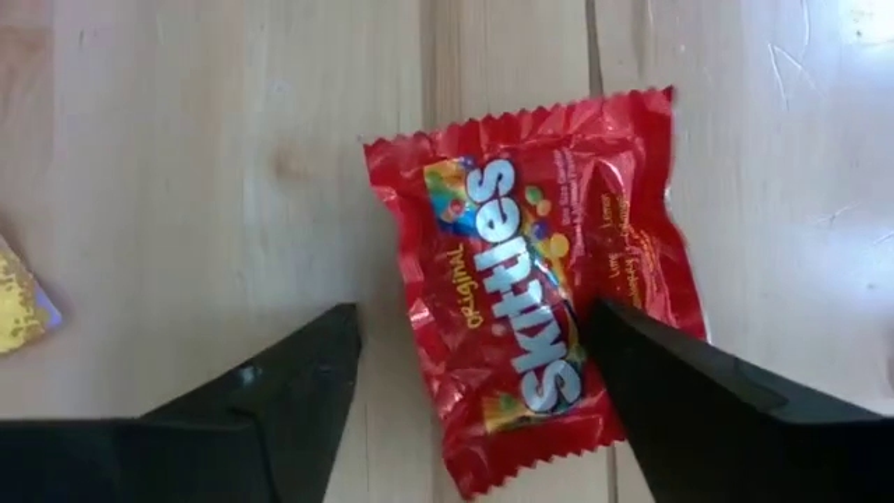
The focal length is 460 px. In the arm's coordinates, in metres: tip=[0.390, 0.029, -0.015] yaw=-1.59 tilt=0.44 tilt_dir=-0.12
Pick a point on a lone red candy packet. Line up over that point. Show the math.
Lone red candy packet: at (524, 273)
Where the gripper would land: (488, 326)
Gap right in the image ~ 0.004 m
Gap up in the image ~ 0.012 m
Image right, in the arm's axes = (cos(yaw), sin(yaw)) = (cos(-1.59), sin(-1.59)) = (-0.019, -1.000)
Image up, in the arm's axes = (-sin(yaw), cos(yaw)) = (1.000, -0.019)
Move = gap right * image right + gap up * image up = 0.004 * (-0.019, -1.000) + 0.012 * (1.000, -0.019) = (0.012, -0.004) m
Target = tip + move = (0.390, 0.029) + (0.012, -0.004) = (0.402, 0.025) m
Length of the move = sqrt(0.012**2 + (-0.004)**2) = 0.013 m
Lined up before moving (within 0.02 m)? 0.013 < 0.02, so yes
